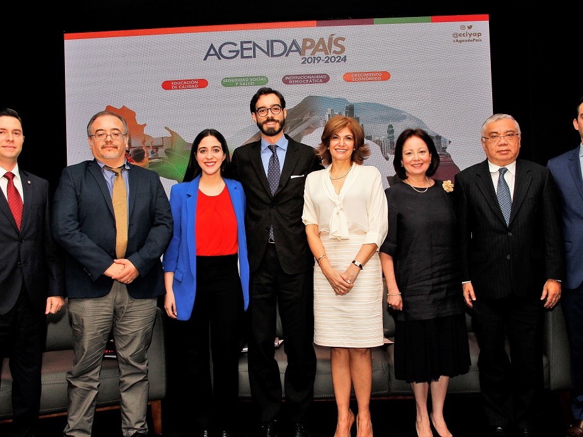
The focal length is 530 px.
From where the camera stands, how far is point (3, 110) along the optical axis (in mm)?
3010

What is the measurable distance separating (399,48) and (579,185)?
241 cm

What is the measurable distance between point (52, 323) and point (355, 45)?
3434mm

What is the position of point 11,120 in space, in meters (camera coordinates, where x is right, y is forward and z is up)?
(-1.55, 2.96, 0.54)

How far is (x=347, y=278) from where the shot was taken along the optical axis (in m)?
2.81

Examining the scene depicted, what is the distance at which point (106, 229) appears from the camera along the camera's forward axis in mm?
2924

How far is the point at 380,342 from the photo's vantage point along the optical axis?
2.87 m

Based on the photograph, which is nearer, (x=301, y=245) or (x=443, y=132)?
(x=301, y=245)

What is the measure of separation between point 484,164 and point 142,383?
2324mm

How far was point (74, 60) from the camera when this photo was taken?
5.04 metres

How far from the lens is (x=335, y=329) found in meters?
2.91

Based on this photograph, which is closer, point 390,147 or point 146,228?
point 146,228

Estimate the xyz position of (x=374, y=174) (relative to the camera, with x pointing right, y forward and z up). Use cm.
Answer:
(46, 295, 24)

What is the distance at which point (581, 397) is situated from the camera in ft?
9.78

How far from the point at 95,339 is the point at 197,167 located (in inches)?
44.0

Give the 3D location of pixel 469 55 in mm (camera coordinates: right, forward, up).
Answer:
(1631, 4854, 1494)

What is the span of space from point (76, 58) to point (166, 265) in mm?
2964

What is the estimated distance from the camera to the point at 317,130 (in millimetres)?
4985

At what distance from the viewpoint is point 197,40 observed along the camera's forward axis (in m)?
4.97

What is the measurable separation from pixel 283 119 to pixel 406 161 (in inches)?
31.1

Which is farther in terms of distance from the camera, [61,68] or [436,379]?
[61,68]
